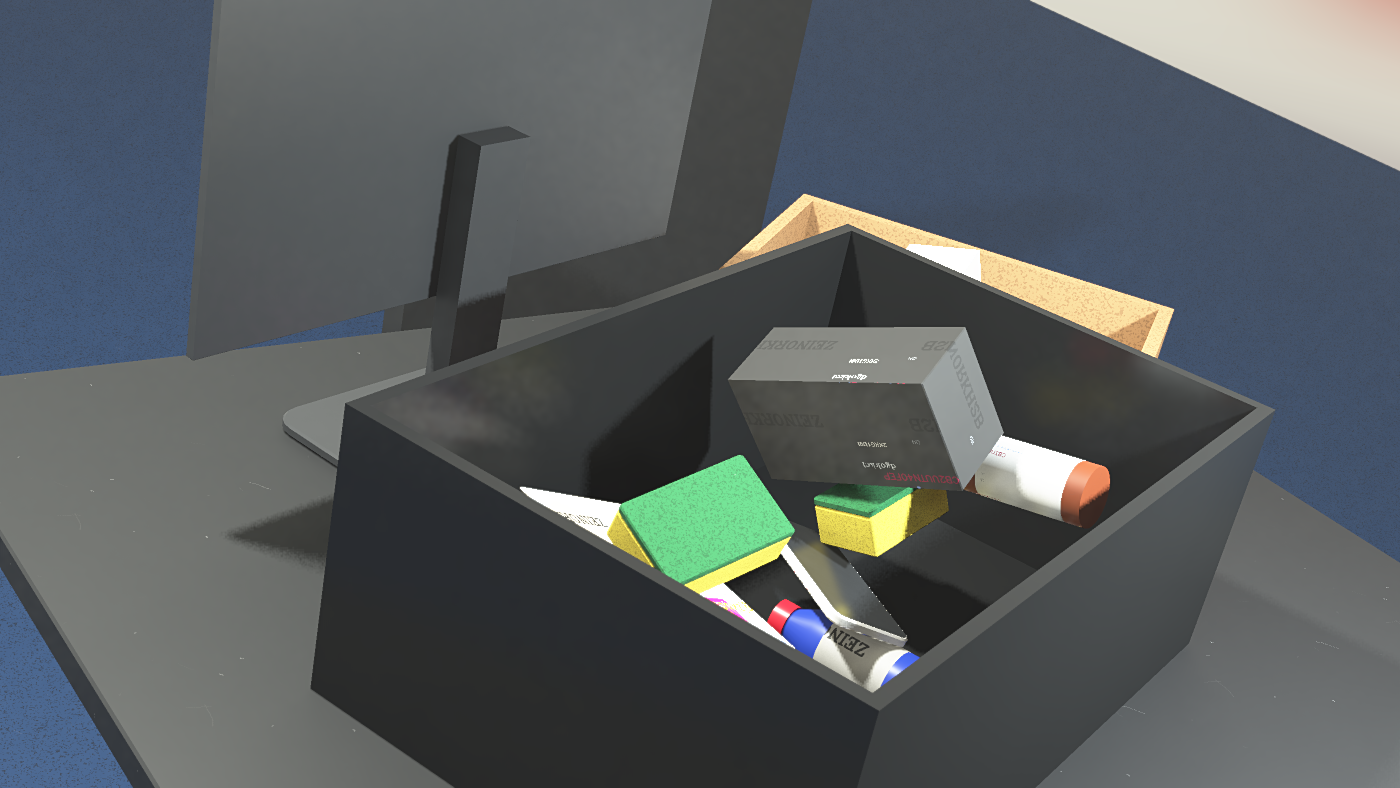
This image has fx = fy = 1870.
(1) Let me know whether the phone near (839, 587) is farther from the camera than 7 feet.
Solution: No
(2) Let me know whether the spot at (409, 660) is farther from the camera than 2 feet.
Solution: Yes
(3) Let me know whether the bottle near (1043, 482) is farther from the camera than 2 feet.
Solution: Yes
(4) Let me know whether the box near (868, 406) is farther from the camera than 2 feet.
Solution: Yes
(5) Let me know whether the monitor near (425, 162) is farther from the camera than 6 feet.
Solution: No
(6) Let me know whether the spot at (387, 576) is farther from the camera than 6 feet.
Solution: No
